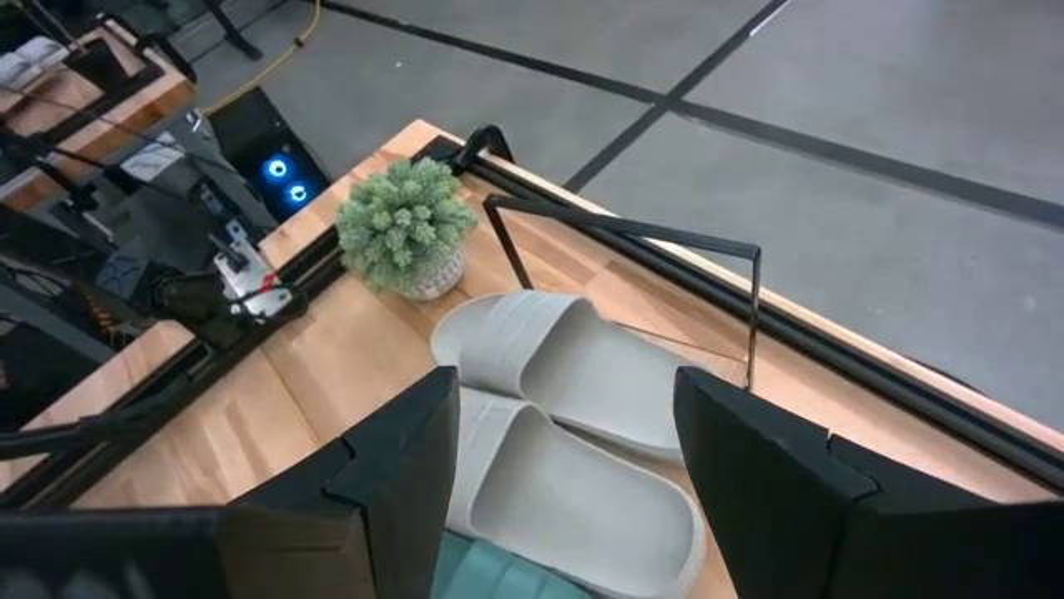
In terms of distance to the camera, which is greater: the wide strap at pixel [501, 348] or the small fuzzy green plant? small fuzzy green plant
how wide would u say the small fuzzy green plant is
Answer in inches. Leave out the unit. 5.4
